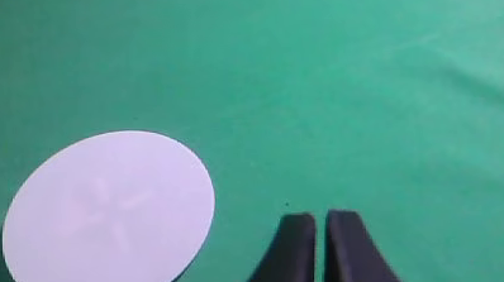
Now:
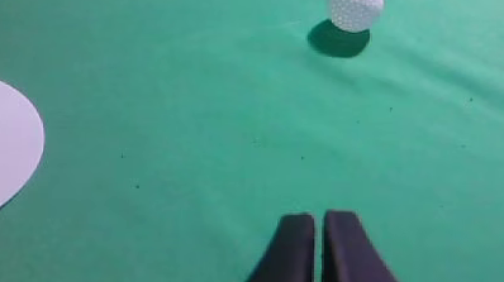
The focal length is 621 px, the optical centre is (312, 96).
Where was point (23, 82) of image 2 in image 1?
[184, 133]
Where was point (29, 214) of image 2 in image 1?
[212, 271]
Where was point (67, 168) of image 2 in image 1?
[238, 221]
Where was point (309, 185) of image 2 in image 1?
[476, 222]
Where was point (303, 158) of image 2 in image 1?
[465, 192]
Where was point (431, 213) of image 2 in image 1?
out of view
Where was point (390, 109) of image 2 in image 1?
out of view
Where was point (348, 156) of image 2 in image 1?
out of view
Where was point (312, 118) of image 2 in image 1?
[468, 145]
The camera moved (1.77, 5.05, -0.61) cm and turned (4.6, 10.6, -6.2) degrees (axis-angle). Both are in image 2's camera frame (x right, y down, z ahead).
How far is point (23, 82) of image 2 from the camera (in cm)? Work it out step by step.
In image 1: (184, 133)
Lens distortion: small
Without the rotation = (184, 133) rotated by (-4.6, -10.6, 6.2) degrees = (50, 166)
Parallax in y = 166 - 82 = 84 px
Pixels from centre = 166 - 96 = 70 px
Depth = (focal length · move down - pixels from centre · move ahead) / parallax = (621 · 5.05 - 70 · (-0.61)) / 84 = (3136.05 - (-42.7)) / 84 = 3178.75 / 84 = 37.8 cm
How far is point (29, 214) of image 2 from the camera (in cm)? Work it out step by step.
In image 1: (212, 271)
Lens distortion: small
Without the rotation = (212, 271) rotated by (-4.6, -10.6, 6.2) degrees = (62, 318)
Parallax in y = 318 - 214 = 104 px
Pixels from centre = 318 - 96 = 222 px
Depth = (focal length · move down - pixels from centre · move ahead) / parallax = (621 · 5.05 - 222 · (-0.61)) / 104 = (3136.05 - (-135.42)) / 104 = 3271.47 / 104 = 31.5 cm
